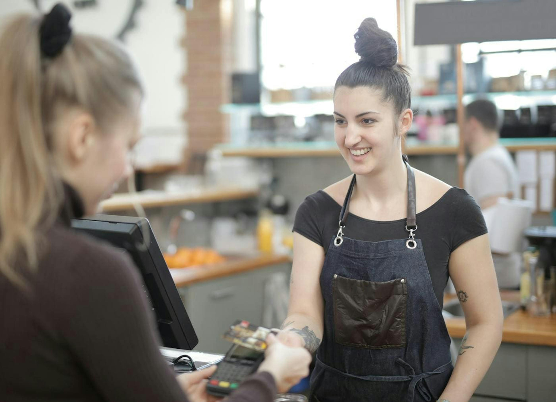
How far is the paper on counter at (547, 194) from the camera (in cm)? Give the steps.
Endpoints: (547, 178), (547, 212)
True span ≈ 21.7 cm
Apparent span = 212 − 178 = 34 px
Focal length ≈ 630 px
Distance = focal length × true span ÷ apparent span = 630 × 21.7 ÷ 34 = 402.1 cm
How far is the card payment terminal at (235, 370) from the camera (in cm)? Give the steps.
Endpoints: (252, 348), (215, 396)
True span ≈ 11.6 cm
Apparent span = √((252 − 215)² + (396 − 348)²) = 61 px
Distance = focal length × true span ÷ apparent span = 630 × 11.6 ÷ 61 = 119.8 cm
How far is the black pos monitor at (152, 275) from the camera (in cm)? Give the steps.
Endpoints: (98, 214), (197, 344)
True span ≈ 37.1 cm
Apparent span = √((197 − 98)² + (344 − 214)²) = 163 px
Distance = focal length × true span ÷ apparent span = 630 × 37.1 ÷ 163 = 143.4 cm
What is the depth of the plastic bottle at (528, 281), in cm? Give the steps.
Endpoints: (530, 246), (525, 307)
True span ≈ 26.9 cm
Apparent span = √((530 − 525)² + (307 − 246)²) = 61 px
Distance = focal length × true span ÷ apparent span = 630 × 26.9 ÷ 61 = 277.8 cm
